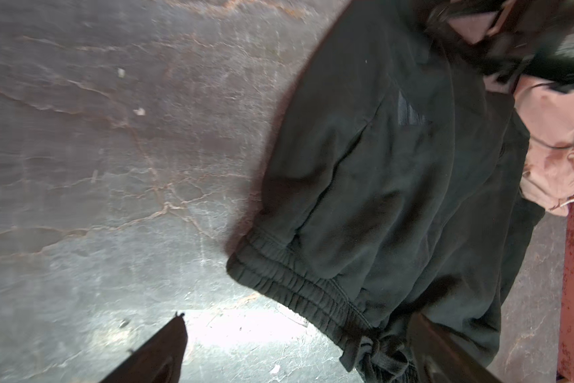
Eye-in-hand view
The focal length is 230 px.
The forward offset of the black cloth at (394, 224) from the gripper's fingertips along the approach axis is 16 cm.
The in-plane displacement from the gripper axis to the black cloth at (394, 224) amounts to 12 cm to the right and 5 cm down.
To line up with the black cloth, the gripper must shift right.
